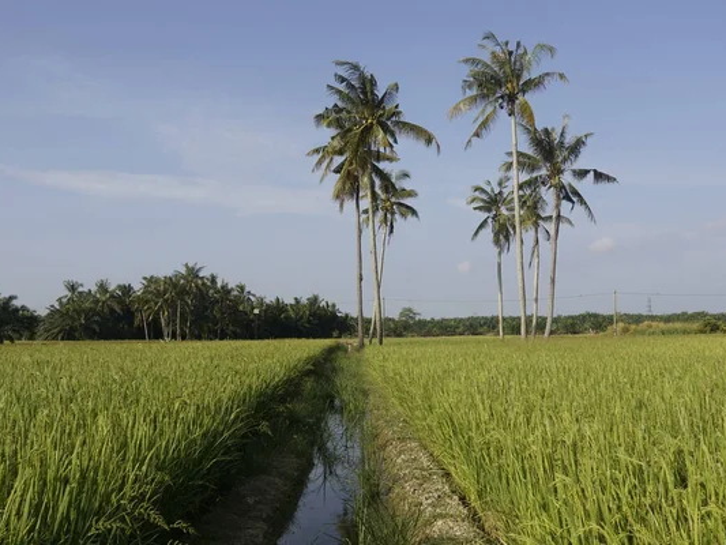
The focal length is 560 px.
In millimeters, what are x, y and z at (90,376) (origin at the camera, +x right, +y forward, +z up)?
(-3978, 8296, -1523)

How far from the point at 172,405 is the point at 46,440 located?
6.40ft

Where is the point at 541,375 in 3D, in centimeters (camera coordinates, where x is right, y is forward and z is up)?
(256, 795, -147)

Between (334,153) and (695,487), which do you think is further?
(334,153)

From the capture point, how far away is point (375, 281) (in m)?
29.9

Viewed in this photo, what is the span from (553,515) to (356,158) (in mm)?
24376

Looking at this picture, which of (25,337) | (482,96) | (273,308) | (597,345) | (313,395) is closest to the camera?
(313,395)

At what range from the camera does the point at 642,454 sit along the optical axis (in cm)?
283

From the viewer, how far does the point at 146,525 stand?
3.44 m

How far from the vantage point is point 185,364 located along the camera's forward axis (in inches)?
431

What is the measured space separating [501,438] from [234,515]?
2525 millimetres

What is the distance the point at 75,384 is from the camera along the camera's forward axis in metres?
7.03

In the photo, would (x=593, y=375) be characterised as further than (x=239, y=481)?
Yes

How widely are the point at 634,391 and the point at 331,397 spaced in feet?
24.8

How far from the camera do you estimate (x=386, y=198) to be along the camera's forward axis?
34567 mm

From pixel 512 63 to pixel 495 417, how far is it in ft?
77.1

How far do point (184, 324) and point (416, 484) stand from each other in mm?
63216

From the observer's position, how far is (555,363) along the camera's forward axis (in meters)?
10.3

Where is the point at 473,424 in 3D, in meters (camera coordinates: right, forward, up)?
(0.81, 4.10, -1.12)

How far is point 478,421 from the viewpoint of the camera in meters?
4.44

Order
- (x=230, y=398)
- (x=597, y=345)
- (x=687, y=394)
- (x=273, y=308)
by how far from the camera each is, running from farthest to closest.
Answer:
1. (x=273, y=308)
2. (x=597, y=345)
3. (x=230, y=398)
4. (x=687, y=394)

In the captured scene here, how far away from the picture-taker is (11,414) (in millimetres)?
4439

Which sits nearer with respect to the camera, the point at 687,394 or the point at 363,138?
the point at 687,394
